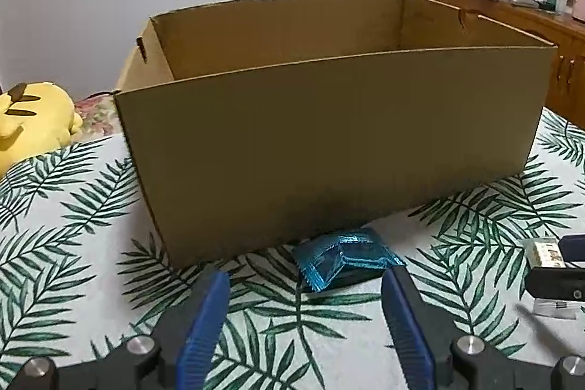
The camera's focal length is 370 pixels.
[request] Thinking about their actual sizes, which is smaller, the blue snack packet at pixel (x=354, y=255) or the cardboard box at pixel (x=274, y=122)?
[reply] blue snack packet
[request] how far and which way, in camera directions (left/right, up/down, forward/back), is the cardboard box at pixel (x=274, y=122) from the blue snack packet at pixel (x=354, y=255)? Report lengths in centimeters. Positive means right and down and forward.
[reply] [-4, -7, -3]
